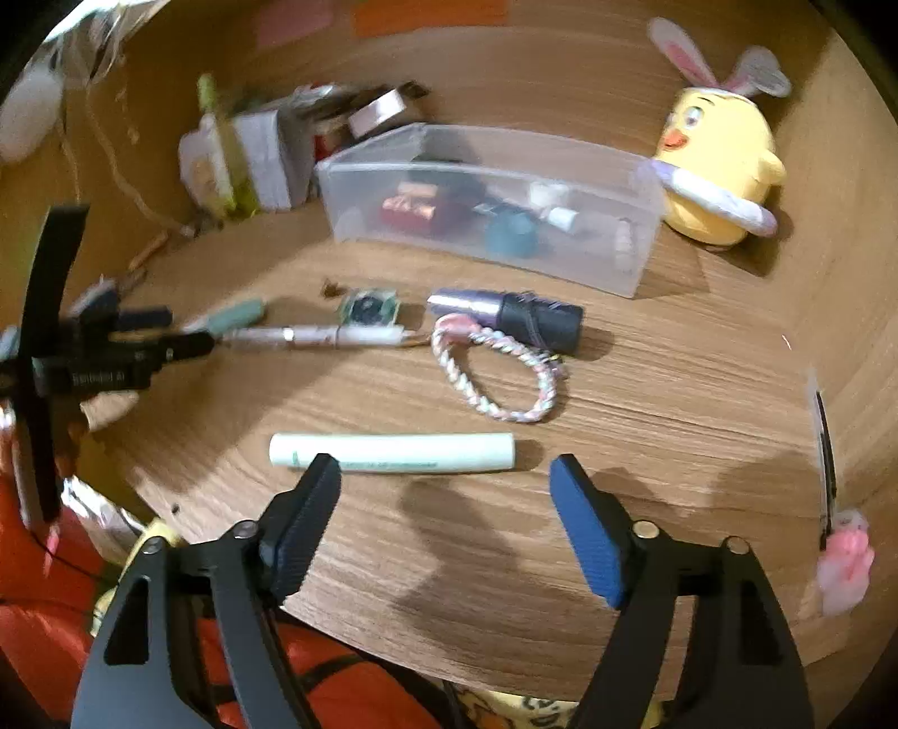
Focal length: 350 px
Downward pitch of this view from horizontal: 48°
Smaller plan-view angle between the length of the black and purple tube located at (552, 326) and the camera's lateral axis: 25°
